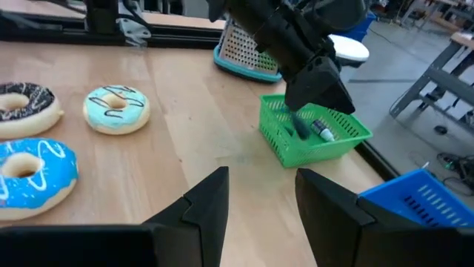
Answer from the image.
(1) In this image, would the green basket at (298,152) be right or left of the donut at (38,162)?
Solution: Right
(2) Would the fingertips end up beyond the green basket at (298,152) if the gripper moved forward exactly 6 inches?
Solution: No
